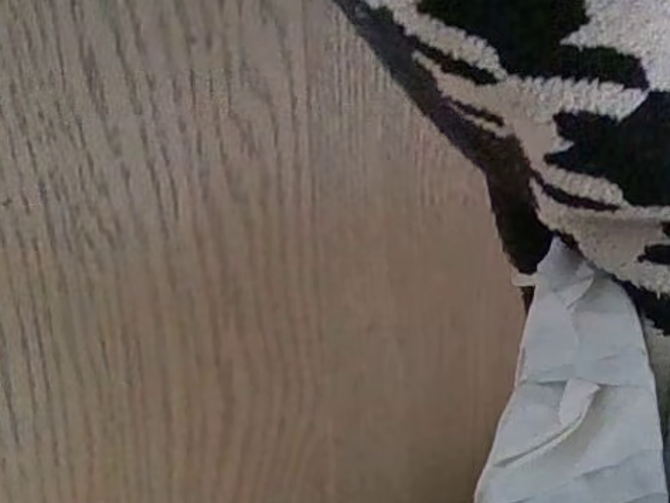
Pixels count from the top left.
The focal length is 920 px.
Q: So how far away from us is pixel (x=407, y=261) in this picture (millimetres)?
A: 424mm.
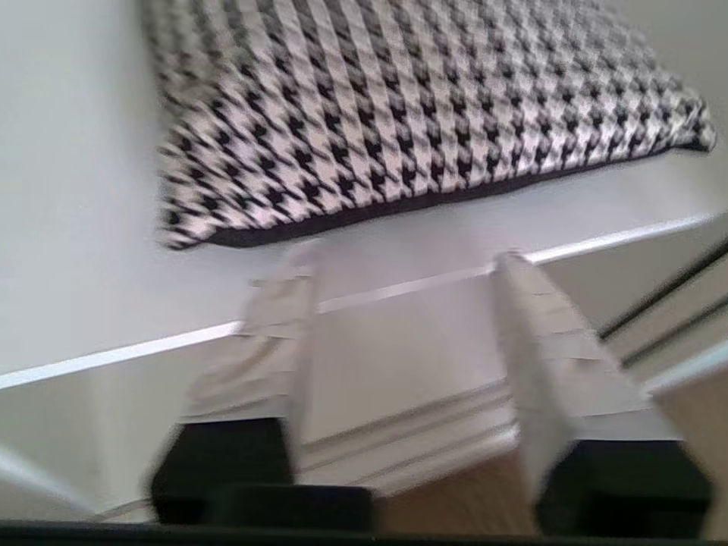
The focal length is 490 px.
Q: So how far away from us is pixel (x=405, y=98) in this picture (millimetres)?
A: 339mm.
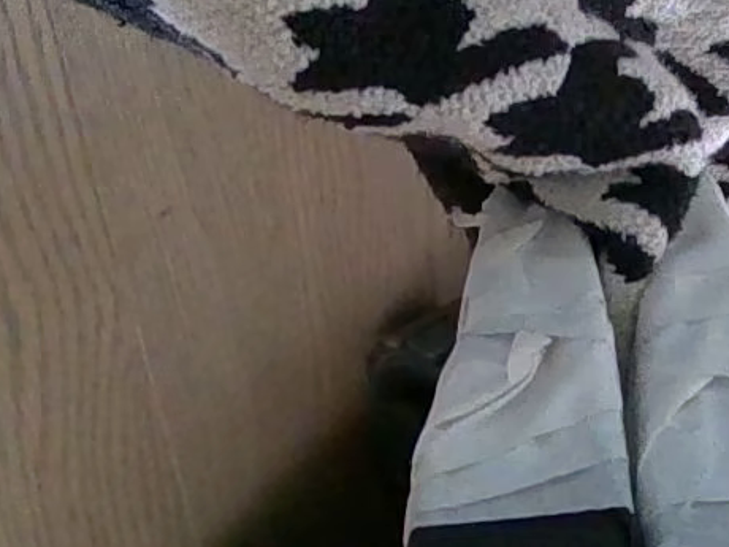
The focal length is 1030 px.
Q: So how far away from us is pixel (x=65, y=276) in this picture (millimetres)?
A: 423mm.
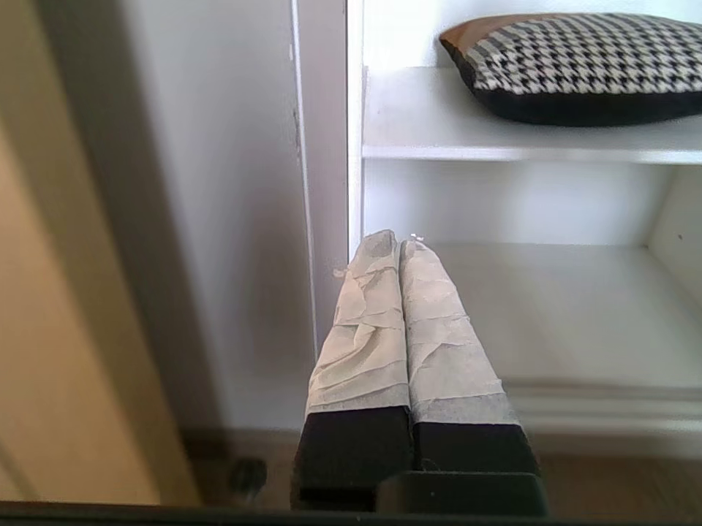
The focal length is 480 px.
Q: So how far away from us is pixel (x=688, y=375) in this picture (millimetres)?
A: 858mm.
